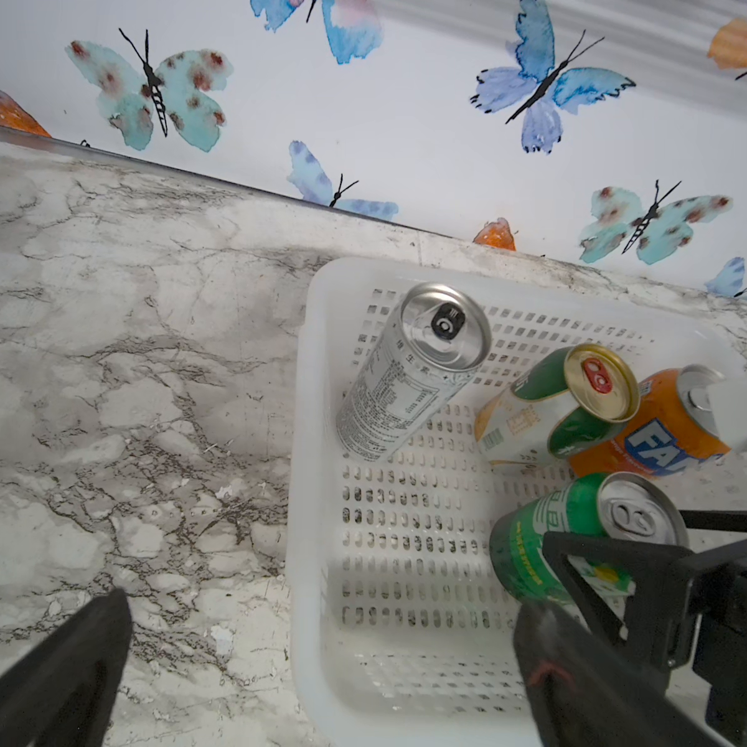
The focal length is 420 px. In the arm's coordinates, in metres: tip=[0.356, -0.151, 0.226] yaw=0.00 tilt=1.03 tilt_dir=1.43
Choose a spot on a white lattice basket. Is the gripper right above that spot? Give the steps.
White lattice basket: at (314, 452)
Spot straight below the gripper: (251, 639)
Gap right in the picture ~ 0.019 m
Gap up in the picture ~ 0.080 m
Picture right, in the arm's axes = (cos(yaw), sin(yaw)) = (cos(0.00), sin(0.00)) = (1.000, 0.000)
Picture up, in the arm's axes = (-sin(yaw), cos(yaw)) = (0.000, 1.000)
Move = gap right * picture right + gap up * picture up = 0.019 * (1.000, 0.000) + 0.080 * (0.000, 1.000) = (0.019, 0.080) m
Target = tip + move = (0.356, -0.151) + (0.019, 0.080) = (0.375, -0.071) m
Length of the move = sqrt(0.019**2 + 0.080**2) = 0.082 m
Lined up (within 0.02 m)? 0.082 >= 0.02, so no
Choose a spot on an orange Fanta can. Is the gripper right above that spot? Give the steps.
Orange Fanta can: at (656, 433)
Spot straight below the gripper: (251, 639)
Gap right in the picture ~ 0.258 m
Gap up in the picture ~ 0.113 m
Picture right, in the arm's axes = (cos(yaw), sin(yaw)) = (cos(0.00), sin(0.00)) = (1.000, 0.000)
Picture up, in the arm's axes = (-sin(yaw), cos(yaw)) = (0.000, 1.000)
Move = gap right * picture right + gap up * picture up = 0.258 * (1.000, 0.000) + 0.113 * (0.000, 1.000) = (0.258, 0.113) m
Target = tip + move = (0.356, -0.151) + (0.258, 0.113) = (0.614, -0.038) m
Length of the move = sqrt(0.258**2 + 0.113**2) = 0.282 m
Lined up (within 0.02 m)? 0.282 >= 0.02, so no
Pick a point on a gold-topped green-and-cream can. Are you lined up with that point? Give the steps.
Gold-topped green-and-cream can: at (552, 406)
Spot straight below the gripper: (251, 639)
Gap right in the picture ~ 0.179 m
Gap up in the picture ~ 0.123 m
Picture right, in the arm's axes = (cos(yaw), sin(yaw)) = (cos(0.00), sin(0.00)) = (1.000, 0.000)
Picture up, in the arm's axes = (-sin(yaw), cos(yaw)) = (0.000, 1.000)
Move = gap right * picture right + gap up * picture up = 0.179 * (1.000, 0.000) + 0.123 * (0.000, 1.000) = (0.179, 0.123) m
Target = tip + move = (0.356, -0.151) + (0.179, 0.123) = (0.535, -0.028) m
Length of the move = sqrt(0.179**2 + 0.123**2) = 0.217 m
Lined up (within 0.02 m)? 0.217 >= 0.02, so no
